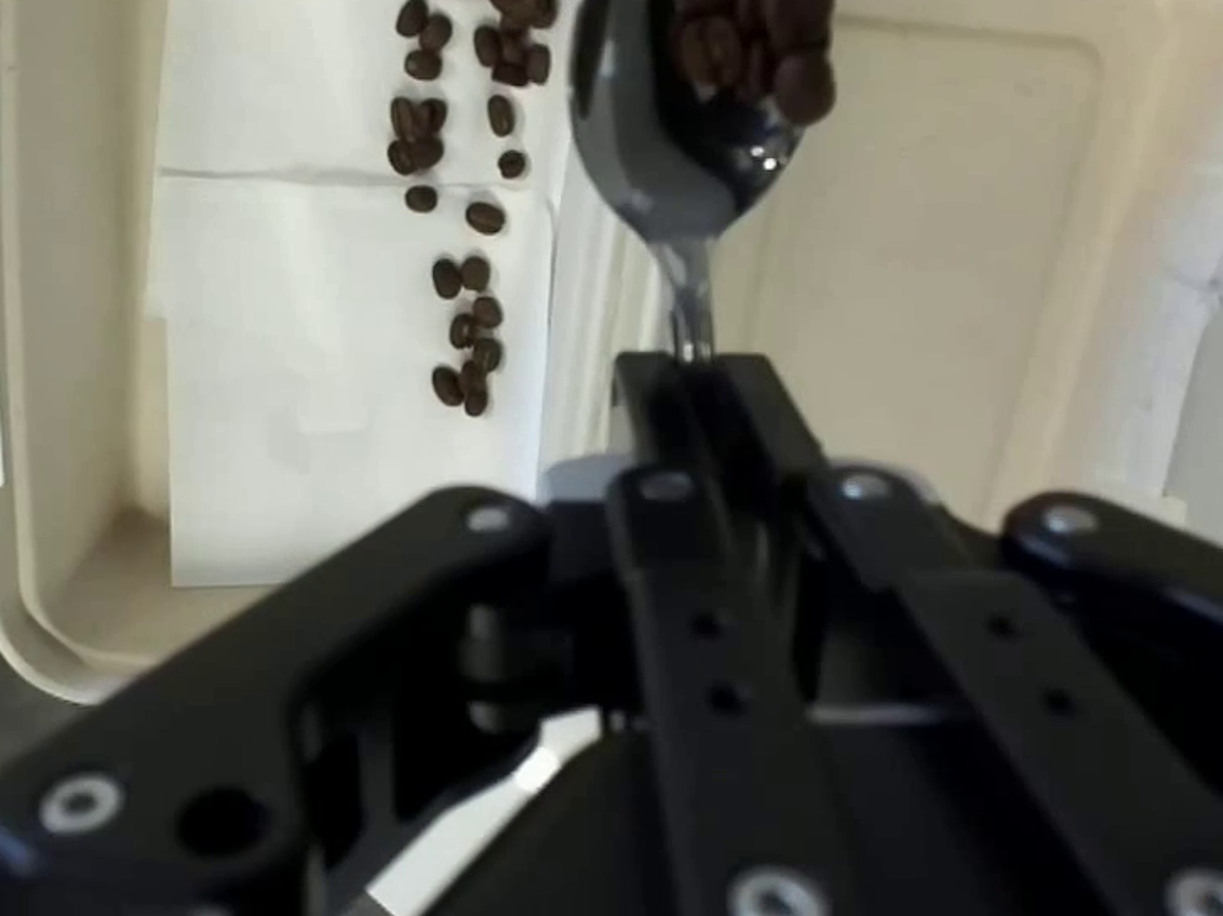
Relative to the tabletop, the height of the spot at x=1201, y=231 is 2.2 cm.
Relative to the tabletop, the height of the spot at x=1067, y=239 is 0.0 cm.
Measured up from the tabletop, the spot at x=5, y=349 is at 3.0 cm.
